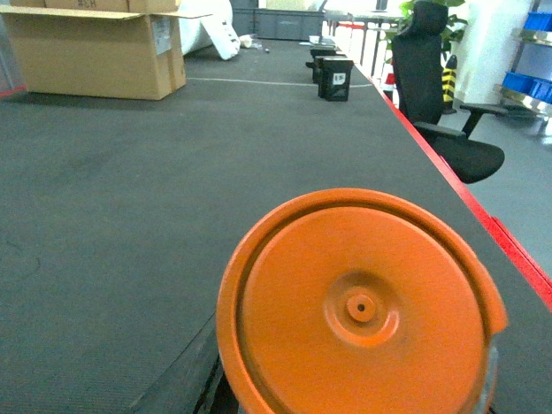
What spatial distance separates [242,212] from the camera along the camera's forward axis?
595 millimetres

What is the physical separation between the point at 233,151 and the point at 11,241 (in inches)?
18.19

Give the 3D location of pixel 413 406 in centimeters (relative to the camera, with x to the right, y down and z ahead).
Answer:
(2.4, 3.5, 6.1)

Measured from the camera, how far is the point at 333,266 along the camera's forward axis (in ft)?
0.212

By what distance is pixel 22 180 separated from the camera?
67.5cm

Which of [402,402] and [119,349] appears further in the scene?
[119,349]

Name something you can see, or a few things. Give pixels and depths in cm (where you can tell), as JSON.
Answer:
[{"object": "orange cap", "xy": [359, 306], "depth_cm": 6.4}, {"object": "office chair", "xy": [439, 94]}, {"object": "shelf", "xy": [533, 85]}]

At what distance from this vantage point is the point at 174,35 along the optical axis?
1241mm

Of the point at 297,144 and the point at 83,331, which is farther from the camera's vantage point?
the point at 297,144

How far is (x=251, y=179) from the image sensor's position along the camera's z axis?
0.709 m

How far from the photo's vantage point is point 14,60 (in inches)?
50.00

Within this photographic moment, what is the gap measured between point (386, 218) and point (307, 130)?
93.6cm

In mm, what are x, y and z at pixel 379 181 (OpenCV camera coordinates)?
(212, -51, 729)

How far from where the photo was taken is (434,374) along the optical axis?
0.203ft

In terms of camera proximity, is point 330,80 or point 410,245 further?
point 330,80

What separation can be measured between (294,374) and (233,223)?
50.7 centimetres

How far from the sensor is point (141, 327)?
382 mm

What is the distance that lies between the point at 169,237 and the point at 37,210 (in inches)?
9.41
